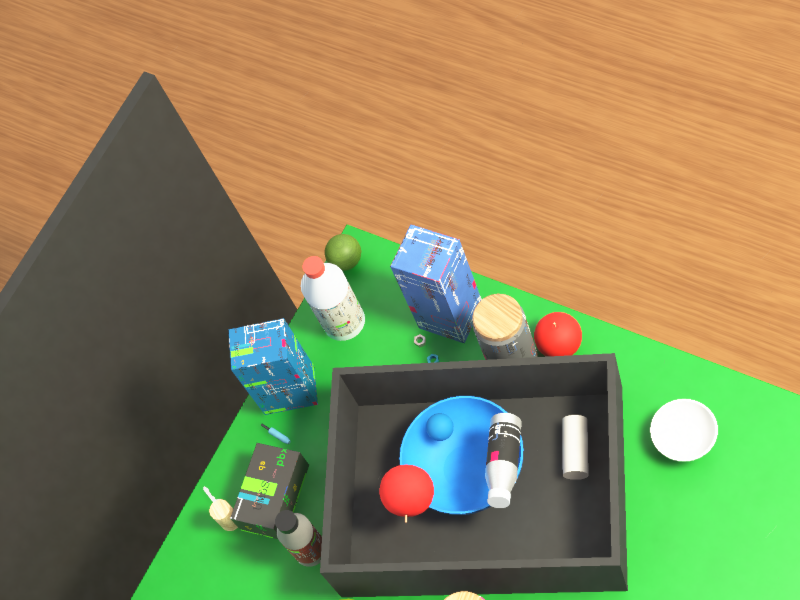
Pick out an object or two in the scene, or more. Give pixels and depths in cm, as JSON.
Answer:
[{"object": "bottle", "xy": [502, 458], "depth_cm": 214.1}]

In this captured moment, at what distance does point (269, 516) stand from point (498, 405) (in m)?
0.367

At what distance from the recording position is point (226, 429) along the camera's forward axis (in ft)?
9.793

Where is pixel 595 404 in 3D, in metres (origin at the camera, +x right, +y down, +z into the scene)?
(0.280, 0.150, 2.271)

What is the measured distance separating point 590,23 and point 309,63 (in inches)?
24.93

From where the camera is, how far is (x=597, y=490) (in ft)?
7.262

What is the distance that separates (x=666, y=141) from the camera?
10.769ft

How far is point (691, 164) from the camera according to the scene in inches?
127.80

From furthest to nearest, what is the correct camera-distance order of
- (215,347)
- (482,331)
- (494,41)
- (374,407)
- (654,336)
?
(494,41) → (654,336) → (215,347) → (374,407) → (482,331)

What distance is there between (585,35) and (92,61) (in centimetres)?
115.1

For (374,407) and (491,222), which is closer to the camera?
(374,407)

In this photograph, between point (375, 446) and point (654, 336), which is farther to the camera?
point (654, 336)

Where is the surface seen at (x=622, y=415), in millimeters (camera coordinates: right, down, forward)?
(315, 164, 2245)

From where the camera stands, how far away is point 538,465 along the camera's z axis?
7.376ft

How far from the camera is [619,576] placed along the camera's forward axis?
208.5cm

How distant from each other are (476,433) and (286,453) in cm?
27.5

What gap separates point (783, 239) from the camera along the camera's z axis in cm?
312.8

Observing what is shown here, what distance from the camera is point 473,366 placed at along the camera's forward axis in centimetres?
220.8
